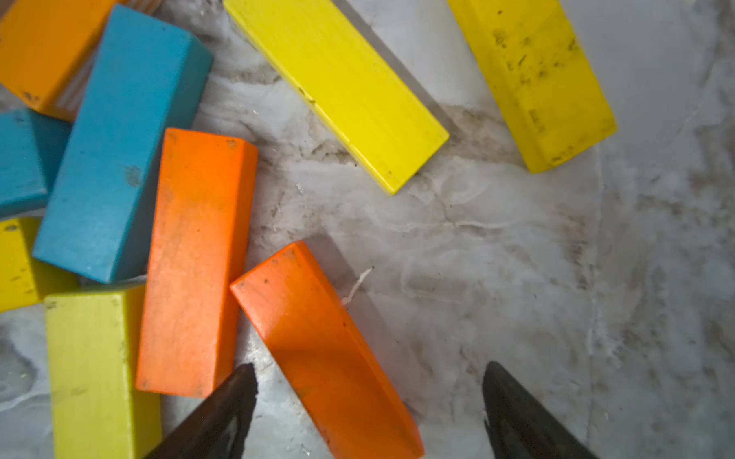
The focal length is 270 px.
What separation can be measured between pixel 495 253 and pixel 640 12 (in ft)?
0.37

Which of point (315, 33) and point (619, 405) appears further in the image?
point (619, 405)

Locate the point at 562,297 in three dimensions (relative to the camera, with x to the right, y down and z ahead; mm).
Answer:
(82, 26, 115)

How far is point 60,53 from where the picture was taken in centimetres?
9.6

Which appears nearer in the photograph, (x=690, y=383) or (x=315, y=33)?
(x=315, y=33)

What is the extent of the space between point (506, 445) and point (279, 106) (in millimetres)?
136

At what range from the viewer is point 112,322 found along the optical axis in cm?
10.2

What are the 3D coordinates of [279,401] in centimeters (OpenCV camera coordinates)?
(-3.7, 6.7, 11.6)

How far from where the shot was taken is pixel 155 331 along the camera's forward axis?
0.336 feet

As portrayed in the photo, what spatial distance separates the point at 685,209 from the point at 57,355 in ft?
0.84

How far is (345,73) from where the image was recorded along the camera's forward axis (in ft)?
0.32

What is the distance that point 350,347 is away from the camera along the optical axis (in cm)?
9.8

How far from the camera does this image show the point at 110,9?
9.6 cm

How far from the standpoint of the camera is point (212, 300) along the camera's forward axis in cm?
10.2

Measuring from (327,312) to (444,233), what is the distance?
0.06m

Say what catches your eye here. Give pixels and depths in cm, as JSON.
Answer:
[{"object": "orange block", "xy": [323, 349], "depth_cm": 9.8}]

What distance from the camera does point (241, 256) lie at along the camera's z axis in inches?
4.31
